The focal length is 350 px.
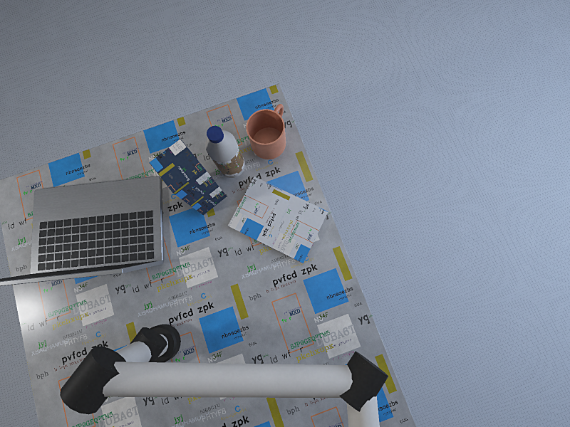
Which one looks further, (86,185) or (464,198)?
(464,198)

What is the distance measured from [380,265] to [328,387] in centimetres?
93.6

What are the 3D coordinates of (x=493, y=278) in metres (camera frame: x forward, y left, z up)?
(1.345, -0.811, -0.254)

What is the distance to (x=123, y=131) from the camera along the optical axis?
152.5 cm

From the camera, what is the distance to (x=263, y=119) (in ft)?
2.604

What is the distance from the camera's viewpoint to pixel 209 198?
2.435ft

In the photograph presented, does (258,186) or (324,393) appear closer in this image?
(324,393)

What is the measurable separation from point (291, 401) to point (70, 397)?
42.3 centimetres

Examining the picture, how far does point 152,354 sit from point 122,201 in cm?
36.0

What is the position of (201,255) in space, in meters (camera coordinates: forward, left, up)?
(0.782, 0.189, -0.094)

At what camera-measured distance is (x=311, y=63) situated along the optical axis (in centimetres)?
156.1

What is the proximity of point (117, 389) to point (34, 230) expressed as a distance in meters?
0.524

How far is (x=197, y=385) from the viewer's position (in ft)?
1.547

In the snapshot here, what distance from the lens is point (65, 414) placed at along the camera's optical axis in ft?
2.375

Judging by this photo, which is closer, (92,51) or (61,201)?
(61,201)

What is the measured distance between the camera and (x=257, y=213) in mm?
787

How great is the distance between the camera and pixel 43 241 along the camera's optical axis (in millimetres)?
787
